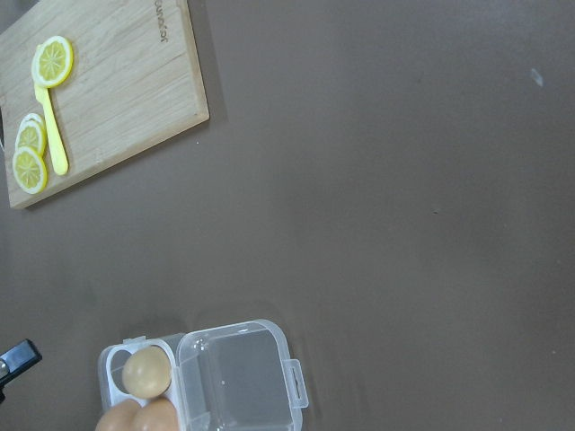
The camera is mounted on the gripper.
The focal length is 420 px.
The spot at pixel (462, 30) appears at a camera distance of 28.6 centimetres.
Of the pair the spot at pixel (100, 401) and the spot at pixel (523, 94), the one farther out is the spot at pixel (100, 401).
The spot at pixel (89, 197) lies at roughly 48.1 centimetres from the camera.
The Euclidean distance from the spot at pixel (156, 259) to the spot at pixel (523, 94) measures 34.9 centimetres.
